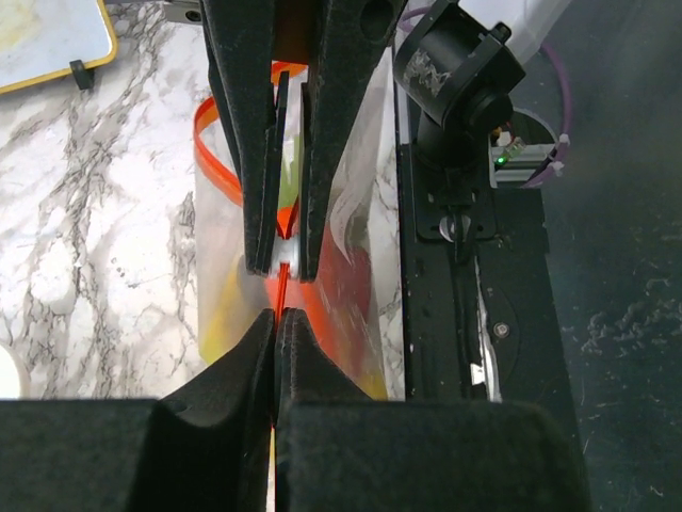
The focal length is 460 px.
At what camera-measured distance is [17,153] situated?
0.488m

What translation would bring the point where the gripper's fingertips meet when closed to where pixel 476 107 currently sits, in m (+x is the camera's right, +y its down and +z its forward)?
(0.118, -0.129, 0.198)

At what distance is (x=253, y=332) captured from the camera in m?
0.117

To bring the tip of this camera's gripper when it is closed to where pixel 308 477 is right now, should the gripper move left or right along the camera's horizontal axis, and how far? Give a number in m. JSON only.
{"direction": "right", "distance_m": 0.018}

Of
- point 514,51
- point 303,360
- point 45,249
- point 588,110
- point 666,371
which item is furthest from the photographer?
point 588,110

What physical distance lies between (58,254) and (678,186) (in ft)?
1.929

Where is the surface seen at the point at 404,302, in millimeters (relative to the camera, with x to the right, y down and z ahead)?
(54, 40, 406)

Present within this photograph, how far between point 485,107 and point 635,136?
217mm

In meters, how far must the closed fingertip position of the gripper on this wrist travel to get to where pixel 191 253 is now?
0.308

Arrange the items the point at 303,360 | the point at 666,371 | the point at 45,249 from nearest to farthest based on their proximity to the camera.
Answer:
the point at 303,360 < the point at 666,371 < the point at 45,249

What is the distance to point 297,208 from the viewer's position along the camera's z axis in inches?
5.63

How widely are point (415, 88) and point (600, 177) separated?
211 millimetres

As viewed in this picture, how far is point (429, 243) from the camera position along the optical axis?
425mm

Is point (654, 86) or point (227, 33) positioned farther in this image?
point (654, 86)

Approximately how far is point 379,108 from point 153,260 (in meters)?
0.280

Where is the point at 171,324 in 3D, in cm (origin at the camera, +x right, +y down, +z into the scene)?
(-15.2, 6.1, 40.0)

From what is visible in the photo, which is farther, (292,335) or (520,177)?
(520,177)

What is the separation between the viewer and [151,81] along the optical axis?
524 millimetres

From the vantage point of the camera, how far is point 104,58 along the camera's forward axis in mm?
502

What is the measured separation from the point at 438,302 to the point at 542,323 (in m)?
0.084

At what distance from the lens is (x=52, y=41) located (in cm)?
48.8

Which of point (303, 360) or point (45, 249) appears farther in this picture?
point (45, 249)

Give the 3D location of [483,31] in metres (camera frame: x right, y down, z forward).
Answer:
(0.097, -0.155, 0.328)

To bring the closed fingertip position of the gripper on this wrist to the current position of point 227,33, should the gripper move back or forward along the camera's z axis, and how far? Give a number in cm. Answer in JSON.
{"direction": "back", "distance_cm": 4.1}

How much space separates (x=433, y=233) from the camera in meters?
0.424

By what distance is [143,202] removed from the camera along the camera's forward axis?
0.456 meters

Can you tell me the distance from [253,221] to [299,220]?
1.4 cm
